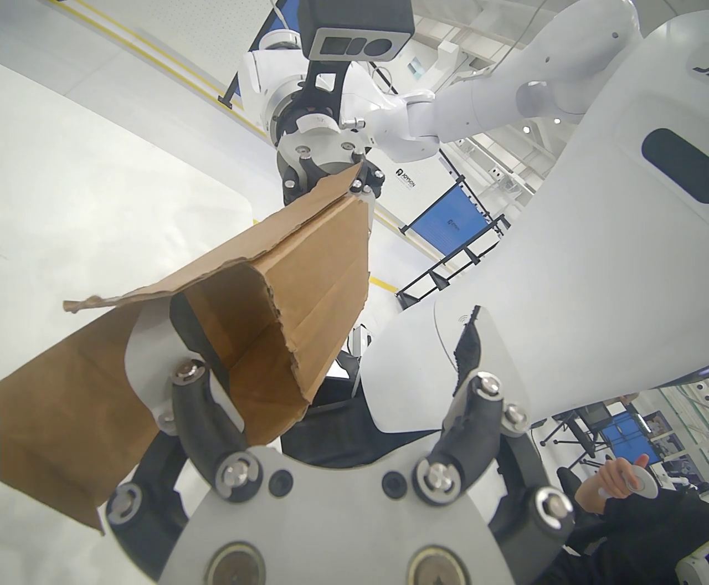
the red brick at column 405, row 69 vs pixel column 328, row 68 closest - Not in the image
